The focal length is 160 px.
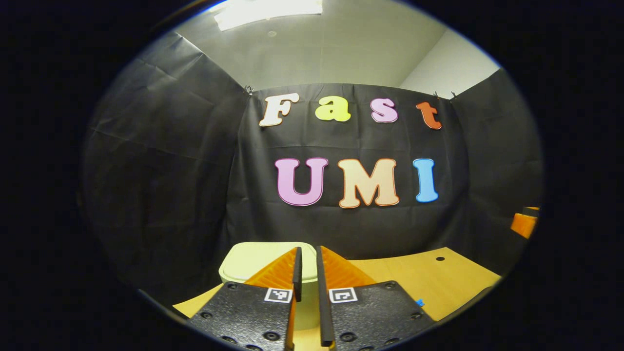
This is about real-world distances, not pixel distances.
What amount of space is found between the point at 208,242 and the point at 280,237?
442 millimetres

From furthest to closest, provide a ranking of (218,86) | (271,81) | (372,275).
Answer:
(271,81) → (218,86) → (372,275)

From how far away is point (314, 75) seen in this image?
167.3 centimetres

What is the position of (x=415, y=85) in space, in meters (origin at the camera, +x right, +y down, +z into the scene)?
(1.178, -1.205, 1.146)

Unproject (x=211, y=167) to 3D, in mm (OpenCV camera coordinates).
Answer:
(-555, -64, 716)

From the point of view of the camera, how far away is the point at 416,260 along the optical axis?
1.759 ft

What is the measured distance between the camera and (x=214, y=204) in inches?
29.64

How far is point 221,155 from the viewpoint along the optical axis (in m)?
0.794

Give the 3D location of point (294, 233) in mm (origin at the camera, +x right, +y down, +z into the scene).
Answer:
(-100, 358, 819)

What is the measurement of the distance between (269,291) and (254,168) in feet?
2.926

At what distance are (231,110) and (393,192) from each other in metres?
1.143

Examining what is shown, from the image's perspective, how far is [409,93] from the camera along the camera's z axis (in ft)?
2.654

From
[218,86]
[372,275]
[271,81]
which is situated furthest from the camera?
[271,81]

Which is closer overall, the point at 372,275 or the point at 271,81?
the point at 372,275

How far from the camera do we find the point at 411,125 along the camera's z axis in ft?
2.598

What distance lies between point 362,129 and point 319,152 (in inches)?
12.22

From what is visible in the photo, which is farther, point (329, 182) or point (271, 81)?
point (271, 81)

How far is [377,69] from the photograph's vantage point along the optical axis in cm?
139.9

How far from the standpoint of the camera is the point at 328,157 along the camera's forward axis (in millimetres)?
847

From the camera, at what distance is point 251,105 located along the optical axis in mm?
934

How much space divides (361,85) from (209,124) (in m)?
1.027

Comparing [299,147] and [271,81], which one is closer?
[299,147]

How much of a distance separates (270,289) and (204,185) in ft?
2.673
